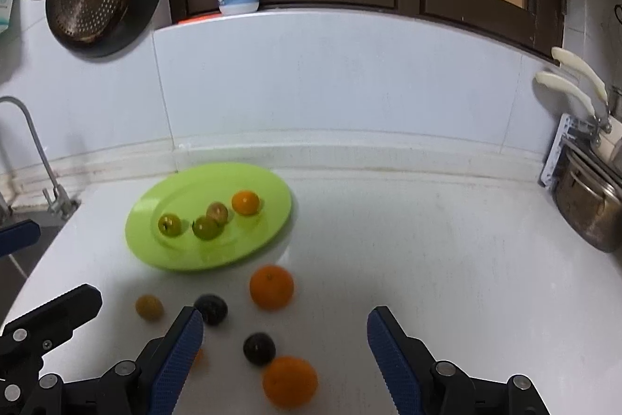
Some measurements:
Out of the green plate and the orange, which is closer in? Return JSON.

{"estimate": "orange"}

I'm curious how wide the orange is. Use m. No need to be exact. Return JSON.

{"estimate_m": 0.04}

